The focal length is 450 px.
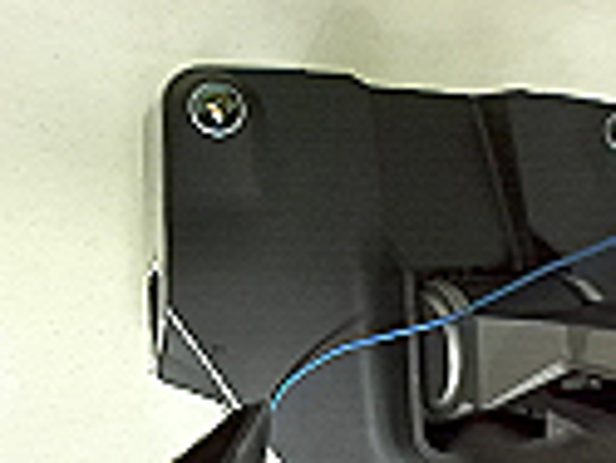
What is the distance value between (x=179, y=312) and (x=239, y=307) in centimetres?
5.3

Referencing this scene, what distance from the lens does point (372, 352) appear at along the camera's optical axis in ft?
1.38

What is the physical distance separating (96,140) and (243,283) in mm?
412

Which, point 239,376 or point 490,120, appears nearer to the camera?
point 239,376

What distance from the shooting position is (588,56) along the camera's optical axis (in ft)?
3.17

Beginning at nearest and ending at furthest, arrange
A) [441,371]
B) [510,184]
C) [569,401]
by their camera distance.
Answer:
[569,401]
[441,371]
[510,184]

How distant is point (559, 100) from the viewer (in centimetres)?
57.3

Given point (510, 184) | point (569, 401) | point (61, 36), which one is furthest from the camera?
point (61, 36)

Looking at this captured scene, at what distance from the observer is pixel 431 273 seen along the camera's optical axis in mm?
495

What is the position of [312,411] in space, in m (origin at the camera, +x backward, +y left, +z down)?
(-0.409, -0.005, 0.165)

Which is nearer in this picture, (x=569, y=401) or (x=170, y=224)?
(x=569, y=401)

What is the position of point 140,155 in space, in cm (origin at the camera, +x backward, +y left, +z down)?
(-70.4, 25.6, -11.8)

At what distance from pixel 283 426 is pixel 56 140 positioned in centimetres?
54.1

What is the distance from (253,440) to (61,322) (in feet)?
2.14

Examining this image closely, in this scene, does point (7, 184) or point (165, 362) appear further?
point (7, 184)

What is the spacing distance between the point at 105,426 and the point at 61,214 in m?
0.31

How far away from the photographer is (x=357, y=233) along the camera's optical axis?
0.46 m

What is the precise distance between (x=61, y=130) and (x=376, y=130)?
472 millimetres

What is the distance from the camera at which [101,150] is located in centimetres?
69.2

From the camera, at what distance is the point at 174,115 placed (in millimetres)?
442

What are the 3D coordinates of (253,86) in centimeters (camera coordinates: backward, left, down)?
(-46.8, 5.6, -15.1)

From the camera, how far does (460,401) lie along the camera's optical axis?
385 mm

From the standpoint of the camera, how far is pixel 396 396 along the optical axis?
16.15 inches
